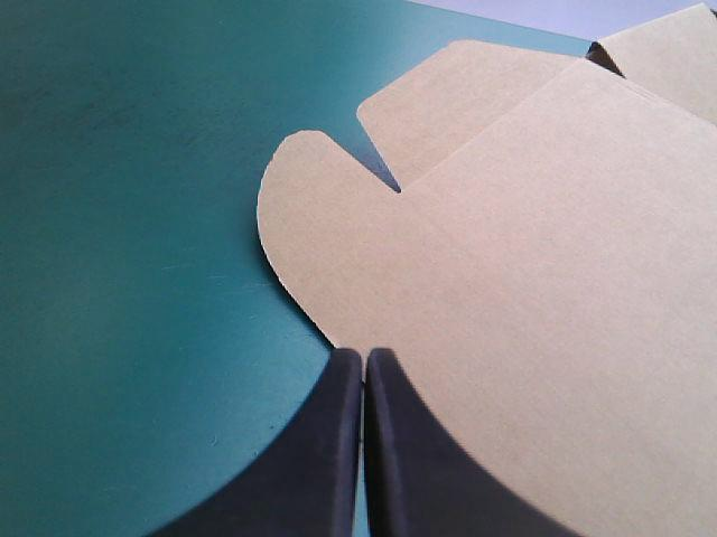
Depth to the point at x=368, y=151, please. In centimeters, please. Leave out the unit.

46.6

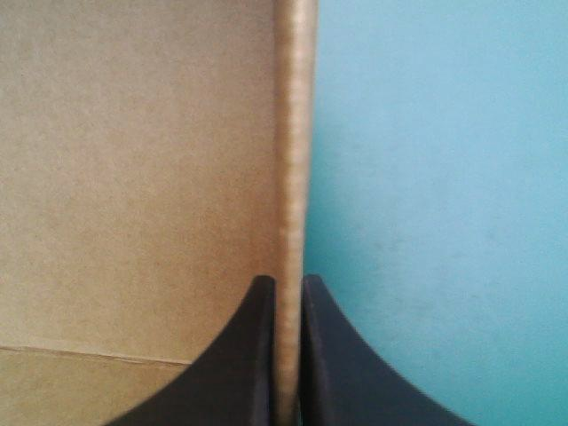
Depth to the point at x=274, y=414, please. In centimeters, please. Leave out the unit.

9.1

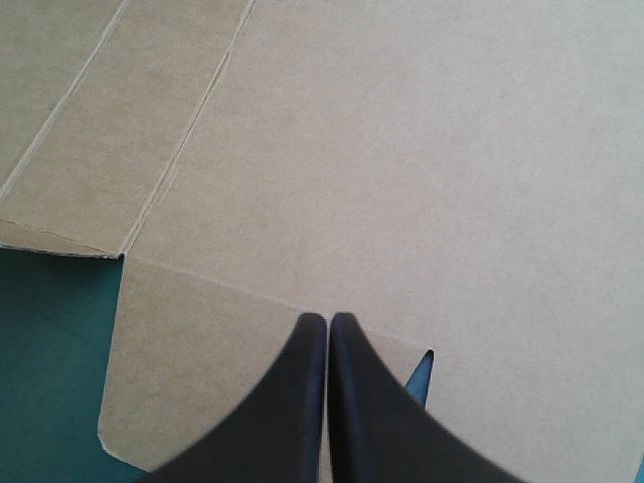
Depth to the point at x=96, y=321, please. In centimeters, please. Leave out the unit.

27.4

